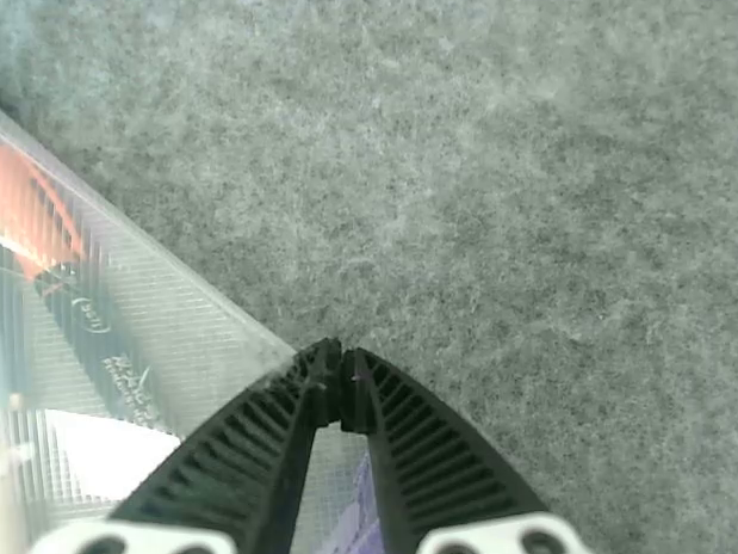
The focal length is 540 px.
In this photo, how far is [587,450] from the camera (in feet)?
0.47

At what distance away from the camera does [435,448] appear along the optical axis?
3.77 inches

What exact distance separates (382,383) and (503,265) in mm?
57

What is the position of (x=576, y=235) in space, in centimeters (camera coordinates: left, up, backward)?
(-6.0, 1.2, -15.4)

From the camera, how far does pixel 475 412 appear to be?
144 mm

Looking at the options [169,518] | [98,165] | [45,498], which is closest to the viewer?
[169,518]

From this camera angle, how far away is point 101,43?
16.0 centimetres

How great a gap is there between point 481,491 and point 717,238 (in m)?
0.12

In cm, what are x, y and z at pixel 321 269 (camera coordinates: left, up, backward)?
(1.3, 0.2, -15.0)

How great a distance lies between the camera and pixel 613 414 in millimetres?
145

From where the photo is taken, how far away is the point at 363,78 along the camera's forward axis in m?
0.16

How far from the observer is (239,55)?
160 millimetres

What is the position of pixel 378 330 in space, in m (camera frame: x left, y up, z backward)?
(-0.003, -0.015, -0.148)

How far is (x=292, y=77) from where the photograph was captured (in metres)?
0.16

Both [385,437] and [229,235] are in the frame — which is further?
[229,235]

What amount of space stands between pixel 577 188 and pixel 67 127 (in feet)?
0.48

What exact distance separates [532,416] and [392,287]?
51mm

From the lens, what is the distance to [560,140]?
0.520ft

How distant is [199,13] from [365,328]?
0.11m

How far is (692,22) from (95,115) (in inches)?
7.21

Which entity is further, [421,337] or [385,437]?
[421,337]

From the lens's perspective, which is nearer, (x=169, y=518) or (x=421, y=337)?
(x=169, y=518)

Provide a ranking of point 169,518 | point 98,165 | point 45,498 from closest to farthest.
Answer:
1. point 169,518
2. point 45,498
3. point 98,165
